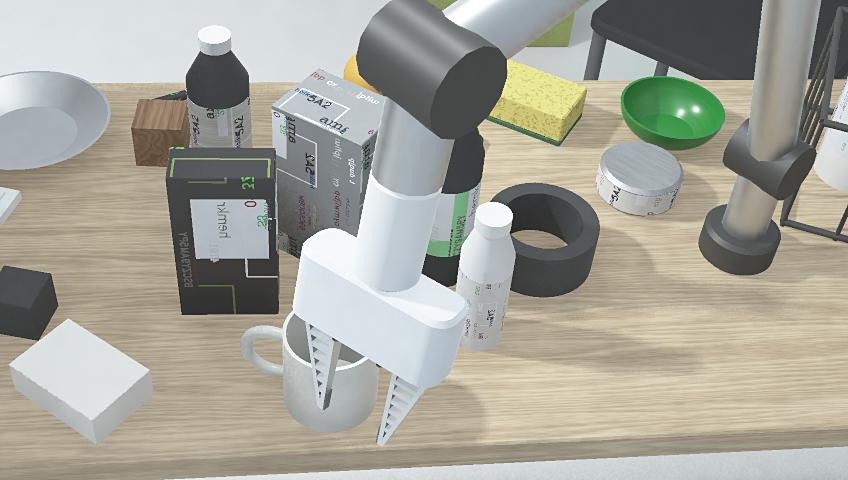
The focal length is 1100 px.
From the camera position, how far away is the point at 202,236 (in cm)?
91.1

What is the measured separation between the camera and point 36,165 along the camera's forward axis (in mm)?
1074

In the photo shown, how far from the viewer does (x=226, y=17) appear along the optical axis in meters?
2.782

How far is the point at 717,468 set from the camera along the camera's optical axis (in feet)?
6.175

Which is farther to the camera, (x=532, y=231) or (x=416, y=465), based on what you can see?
(x=532, y=231)

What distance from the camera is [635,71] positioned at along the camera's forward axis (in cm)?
273.4

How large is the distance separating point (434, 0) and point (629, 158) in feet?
5.307

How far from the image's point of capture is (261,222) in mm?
905

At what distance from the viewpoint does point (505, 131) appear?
3.934ft

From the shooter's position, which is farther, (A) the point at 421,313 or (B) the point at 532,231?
(B) the point at 532,231

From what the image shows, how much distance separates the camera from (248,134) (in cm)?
108.4

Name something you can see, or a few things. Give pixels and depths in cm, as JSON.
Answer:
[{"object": "block", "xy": [159, 130], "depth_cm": 108.5}]

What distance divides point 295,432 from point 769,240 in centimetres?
48.4

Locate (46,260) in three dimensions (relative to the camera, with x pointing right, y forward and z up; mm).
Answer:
(-346, 1011, -19)

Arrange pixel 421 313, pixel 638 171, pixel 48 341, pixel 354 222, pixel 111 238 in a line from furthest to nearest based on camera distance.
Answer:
pixel 638 171, pixel 111 238, pixel 354 222, pixel 48 341, pixel 421 313

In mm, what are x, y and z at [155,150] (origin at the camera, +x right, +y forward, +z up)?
(-268, 1102, 89)

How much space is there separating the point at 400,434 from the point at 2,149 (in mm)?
523

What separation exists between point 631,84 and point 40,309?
66.2 centimetres
